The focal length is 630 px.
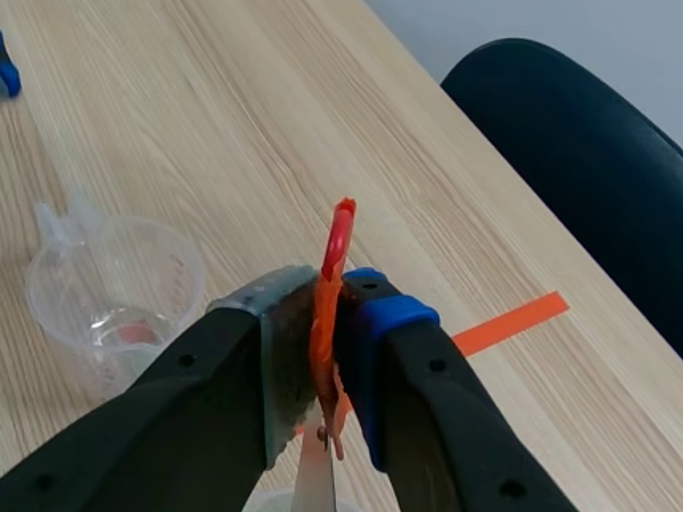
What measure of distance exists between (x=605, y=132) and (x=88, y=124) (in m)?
0.477

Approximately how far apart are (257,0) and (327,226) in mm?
333

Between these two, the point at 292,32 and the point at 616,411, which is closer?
the point at 616,411

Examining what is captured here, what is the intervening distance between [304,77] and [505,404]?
0.387 m

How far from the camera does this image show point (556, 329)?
1.664ft

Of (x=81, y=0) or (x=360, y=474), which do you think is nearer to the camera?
(x=360, y=474)

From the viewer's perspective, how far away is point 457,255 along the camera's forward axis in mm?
538

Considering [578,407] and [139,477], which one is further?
[578,407]

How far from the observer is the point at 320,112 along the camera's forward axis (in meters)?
0.620

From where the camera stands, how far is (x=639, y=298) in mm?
565

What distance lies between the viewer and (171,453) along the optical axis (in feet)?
0.252

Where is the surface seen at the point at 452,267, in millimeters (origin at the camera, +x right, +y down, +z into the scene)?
(95, 10, 528)

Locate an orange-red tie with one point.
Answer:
(330, 296)

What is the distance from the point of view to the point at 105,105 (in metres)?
0.569

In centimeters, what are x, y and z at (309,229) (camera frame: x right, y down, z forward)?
(-2.6, -2.2, 52.6)

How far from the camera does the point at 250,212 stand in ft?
1.724

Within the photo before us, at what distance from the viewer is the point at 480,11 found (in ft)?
2.977

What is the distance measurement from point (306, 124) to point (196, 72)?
12.0 centimetres
